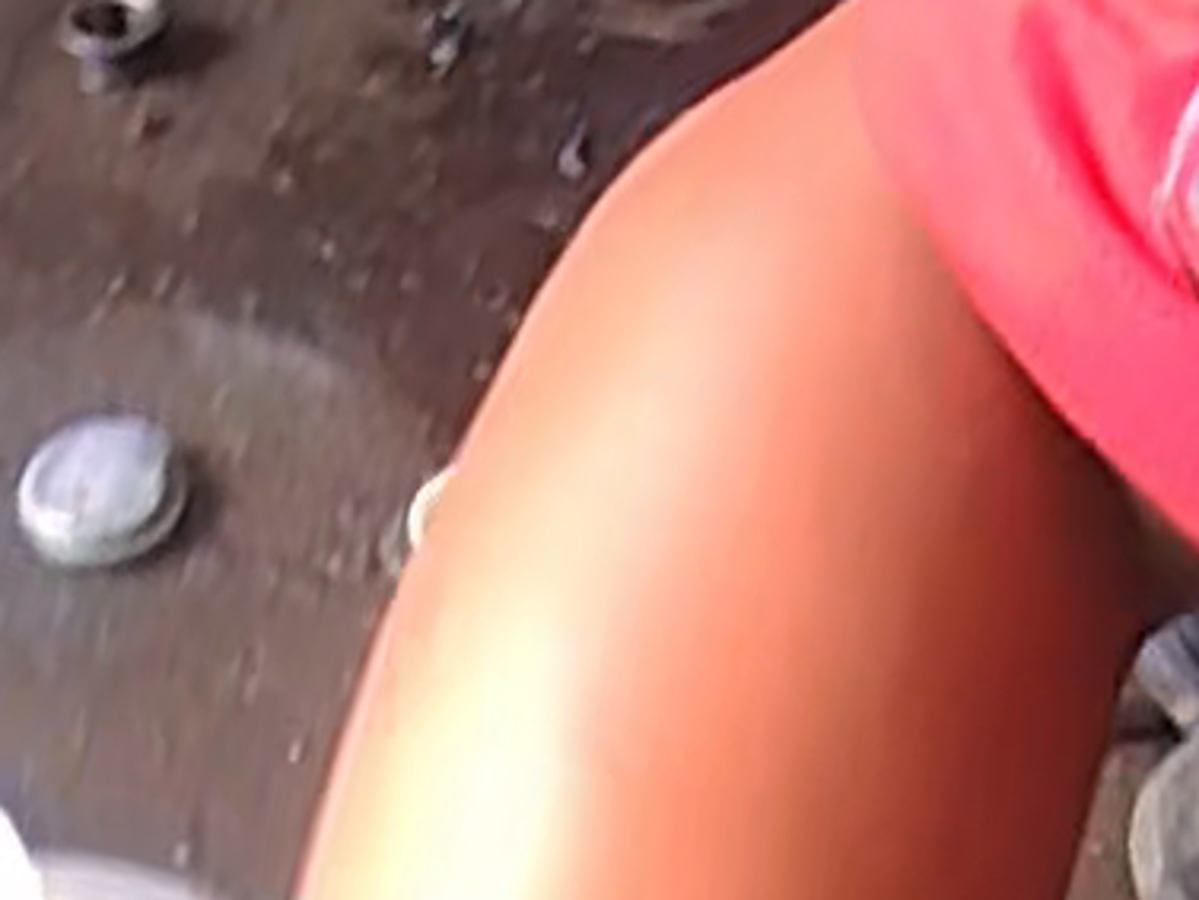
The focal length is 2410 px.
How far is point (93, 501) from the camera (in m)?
0.78
